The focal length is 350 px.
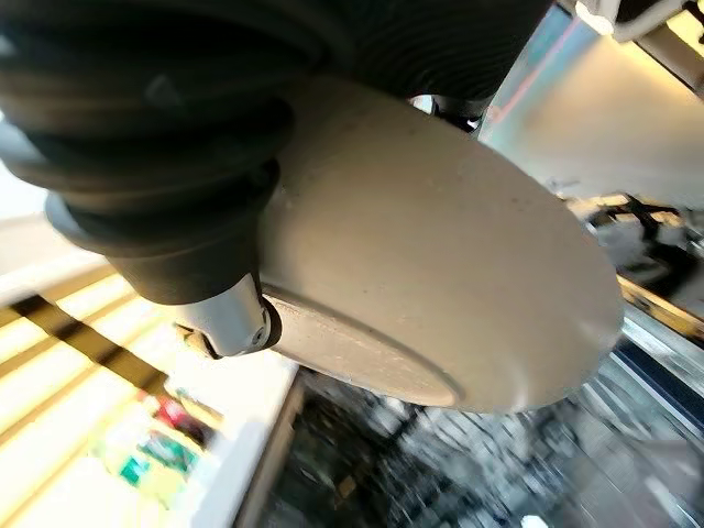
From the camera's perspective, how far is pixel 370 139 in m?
0.074

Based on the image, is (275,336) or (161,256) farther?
(275,336)

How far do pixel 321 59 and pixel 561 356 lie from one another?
101 mm

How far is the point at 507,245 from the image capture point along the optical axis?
0.266 ft

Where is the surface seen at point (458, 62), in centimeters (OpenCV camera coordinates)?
(2.7, -4.8, 7.7)

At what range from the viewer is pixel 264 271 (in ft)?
0.314

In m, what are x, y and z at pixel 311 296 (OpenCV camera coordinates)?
(-0.006, 0.004, 0.098)

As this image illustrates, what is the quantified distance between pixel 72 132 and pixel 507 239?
8.3cm

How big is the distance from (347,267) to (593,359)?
84mm

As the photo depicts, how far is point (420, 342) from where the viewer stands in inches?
3.78

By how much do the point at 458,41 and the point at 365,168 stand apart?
1.21 inches

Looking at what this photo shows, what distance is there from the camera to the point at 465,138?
75mm

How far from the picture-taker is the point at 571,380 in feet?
0.380

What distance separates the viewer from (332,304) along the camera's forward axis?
0.316 ft

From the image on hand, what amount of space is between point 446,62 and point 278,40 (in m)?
0.044

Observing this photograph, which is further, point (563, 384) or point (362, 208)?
point (563, 384)

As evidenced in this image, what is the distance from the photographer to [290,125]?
6.7cm

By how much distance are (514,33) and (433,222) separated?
4.2 cm

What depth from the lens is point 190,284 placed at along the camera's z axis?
84 millimetres

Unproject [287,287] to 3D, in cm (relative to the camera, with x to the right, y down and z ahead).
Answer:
(-1.3, 0.2, 9.9)

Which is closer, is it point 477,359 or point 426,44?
point 426,44
